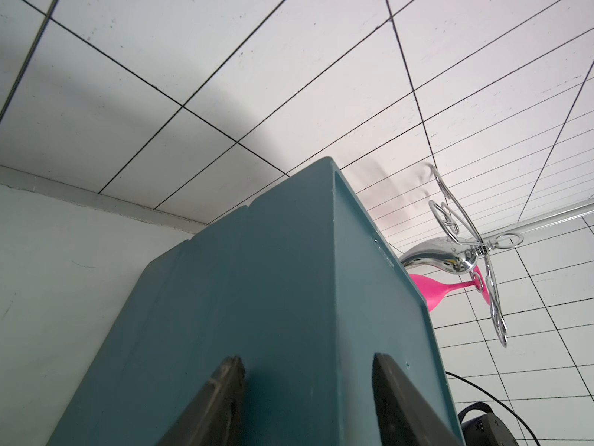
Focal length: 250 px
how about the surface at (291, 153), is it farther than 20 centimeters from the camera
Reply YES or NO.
YES.

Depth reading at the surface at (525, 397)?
64.7 centimeters.

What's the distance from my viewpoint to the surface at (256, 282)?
12.3 centimeters.

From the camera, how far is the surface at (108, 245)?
24.5 centimeters.

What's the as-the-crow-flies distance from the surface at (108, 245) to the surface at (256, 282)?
20.4 centimeters.

